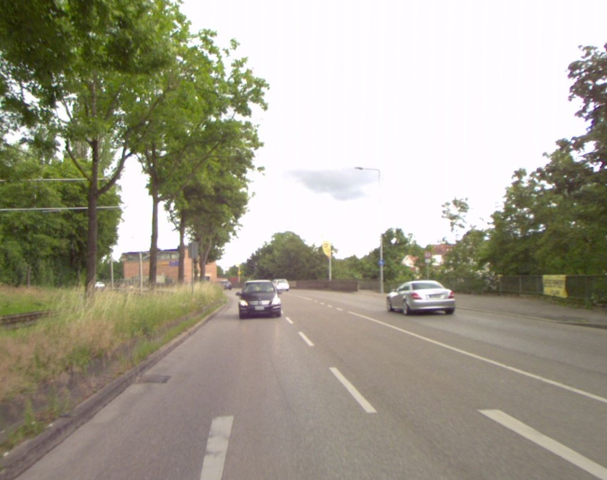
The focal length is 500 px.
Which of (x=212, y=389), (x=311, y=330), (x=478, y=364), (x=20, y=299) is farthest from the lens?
(x=20, y=299)

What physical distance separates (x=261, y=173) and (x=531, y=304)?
13.4 meters

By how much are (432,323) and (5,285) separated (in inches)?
1207

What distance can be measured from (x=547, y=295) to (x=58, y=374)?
2379 centimetres

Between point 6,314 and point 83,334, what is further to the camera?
point 6,314

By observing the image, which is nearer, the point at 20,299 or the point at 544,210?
the point at 544,210

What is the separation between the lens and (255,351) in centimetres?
1166

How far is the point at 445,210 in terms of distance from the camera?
151 feet

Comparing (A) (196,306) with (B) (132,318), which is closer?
(B) (132,318)

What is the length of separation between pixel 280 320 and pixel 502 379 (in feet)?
42.1

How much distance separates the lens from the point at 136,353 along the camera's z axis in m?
9.48

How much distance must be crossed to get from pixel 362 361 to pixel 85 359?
5394 millimetres

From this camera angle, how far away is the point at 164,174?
74.5 feet

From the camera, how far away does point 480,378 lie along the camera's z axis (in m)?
8.26

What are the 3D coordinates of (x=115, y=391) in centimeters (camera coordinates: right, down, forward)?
(-275, 219, 687)

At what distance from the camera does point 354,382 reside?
7953 millimetres

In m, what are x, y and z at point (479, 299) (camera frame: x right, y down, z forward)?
(9.46, 3.38, 28.72)

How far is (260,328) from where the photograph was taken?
16803 millimetres

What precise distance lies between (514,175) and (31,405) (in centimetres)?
3034

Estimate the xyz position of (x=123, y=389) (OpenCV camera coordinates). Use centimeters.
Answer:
(-271, 222, 708)

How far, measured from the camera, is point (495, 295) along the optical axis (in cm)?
3145

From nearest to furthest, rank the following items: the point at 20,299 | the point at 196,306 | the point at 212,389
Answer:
1. the point at 212,389
2. the point at 196,306
3. the point at 20,299

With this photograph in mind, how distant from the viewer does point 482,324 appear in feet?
53.1
